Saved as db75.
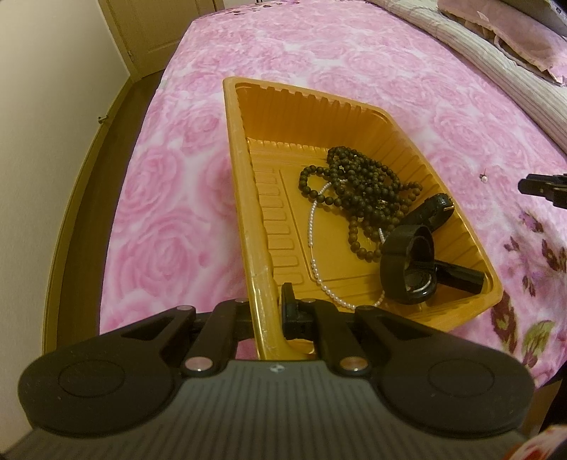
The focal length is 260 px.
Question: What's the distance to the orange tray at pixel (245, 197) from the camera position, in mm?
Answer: It's about 146 mm away.

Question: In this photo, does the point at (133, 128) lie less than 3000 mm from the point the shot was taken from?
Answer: yep

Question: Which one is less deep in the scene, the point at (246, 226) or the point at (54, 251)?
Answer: the point at (246, 226)

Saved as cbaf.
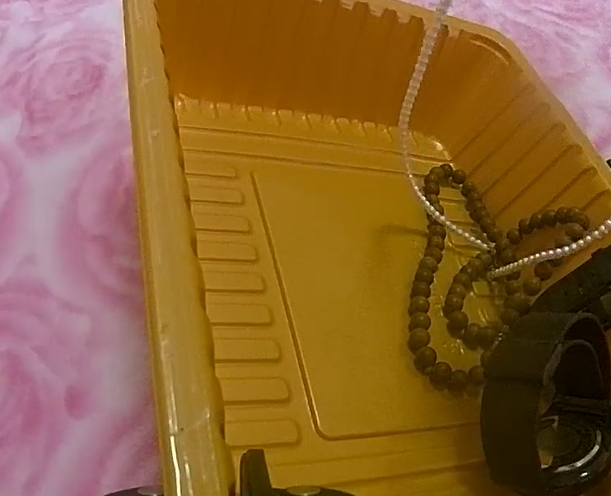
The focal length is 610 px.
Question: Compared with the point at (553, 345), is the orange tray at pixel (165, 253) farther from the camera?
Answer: nope

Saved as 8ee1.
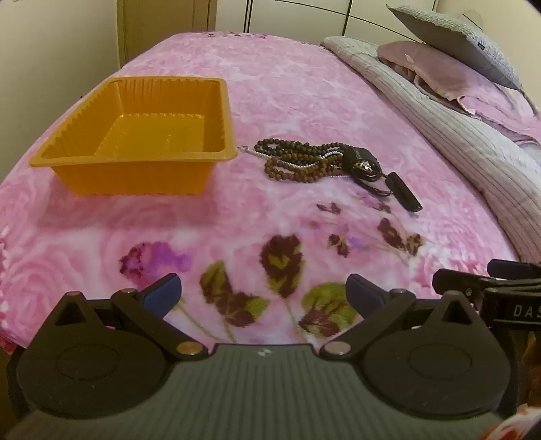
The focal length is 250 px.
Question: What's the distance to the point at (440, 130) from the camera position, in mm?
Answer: About 474 mm.

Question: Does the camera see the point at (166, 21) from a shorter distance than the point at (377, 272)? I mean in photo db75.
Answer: nope

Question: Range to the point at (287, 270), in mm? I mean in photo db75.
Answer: It's roughly 197 mm from the lens.

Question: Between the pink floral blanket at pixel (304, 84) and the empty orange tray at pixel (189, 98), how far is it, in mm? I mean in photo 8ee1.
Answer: ~397 mm

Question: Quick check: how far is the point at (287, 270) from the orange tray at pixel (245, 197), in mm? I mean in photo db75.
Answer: 76 mm or so.

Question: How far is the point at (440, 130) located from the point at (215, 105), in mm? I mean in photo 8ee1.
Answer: It comes to 513 mm.

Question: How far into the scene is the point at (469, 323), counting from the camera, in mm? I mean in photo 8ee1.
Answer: 61 mm or so.

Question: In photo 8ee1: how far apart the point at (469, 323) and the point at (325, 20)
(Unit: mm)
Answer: It comes to 2537 mm.

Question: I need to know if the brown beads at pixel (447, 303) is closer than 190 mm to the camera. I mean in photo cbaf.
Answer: nope

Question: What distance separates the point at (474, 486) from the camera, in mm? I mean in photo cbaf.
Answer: Depth: 199 mm.

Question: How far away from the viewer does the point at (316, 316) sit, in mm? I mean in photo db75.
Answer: 94 mm from the camera.

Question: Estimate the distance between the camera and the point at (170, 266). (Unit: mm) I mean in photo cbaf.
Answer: It's roughly 136 mm from the lens.

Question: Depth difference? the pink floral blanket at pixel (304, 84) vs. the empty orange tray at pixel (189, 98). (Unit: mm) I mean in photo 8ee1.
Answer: Something like 272 mm.

